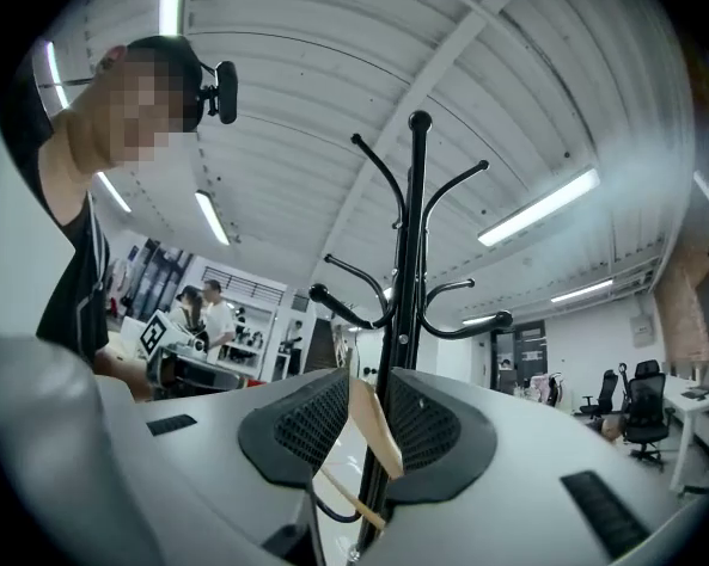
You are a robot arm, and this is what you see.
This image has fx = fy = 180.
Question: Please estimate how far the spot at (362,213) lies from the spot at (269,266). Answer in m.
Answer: 3.202 metres

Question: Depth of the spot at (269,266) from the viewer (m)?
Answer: 4.351 metres

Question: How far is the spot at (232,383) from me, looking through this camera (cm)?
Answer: 19.7 centimetres

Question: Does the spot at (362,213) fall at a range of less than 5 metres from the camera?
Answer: Yes

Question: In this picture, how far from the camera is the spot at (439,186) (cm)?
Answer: 152.9 centimetres

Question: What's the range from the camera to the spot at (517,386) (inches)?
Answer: 70.3 inches

